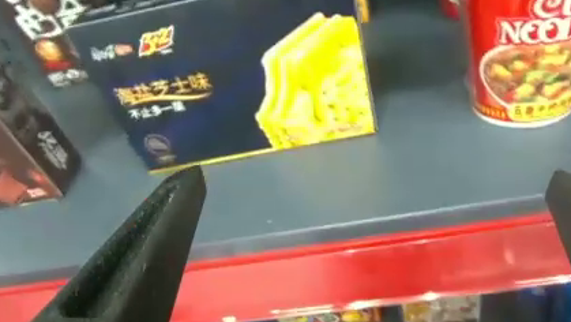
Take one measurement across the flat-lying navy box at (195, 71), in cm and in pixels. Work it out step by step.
Physical size ~ 14.9 cm
Edge pixels: (100, 89), (360, 41)
Size in the image = sqrt((360 - 100)**2 + (89 - 41)**2) = 264 px
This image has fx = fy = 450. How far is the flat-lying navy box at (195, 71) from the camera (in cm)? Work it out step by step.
Depth = focal length * physical size / size in the image = 450 * 14.9 / 264 = 25.4 cm
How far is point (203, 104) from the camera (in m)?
0.260
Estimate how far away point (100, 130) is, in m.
0.354
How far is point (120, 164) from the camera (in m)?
0.314
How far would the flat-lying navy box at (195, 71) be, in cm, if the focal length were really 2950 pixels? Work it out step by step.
Depth = focal length * physical size / size in the image = 2950 * 14.9 / 264 = 166.5 cm
